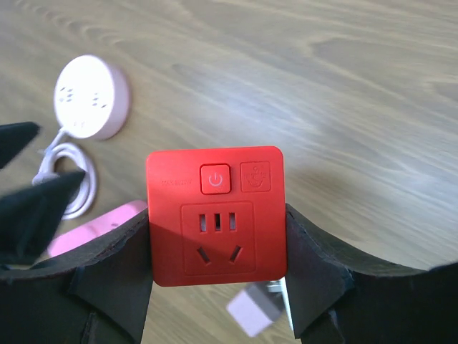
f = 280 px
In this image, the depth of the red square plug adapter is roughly 120 mm.
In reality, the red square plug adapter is 58 mm wide.
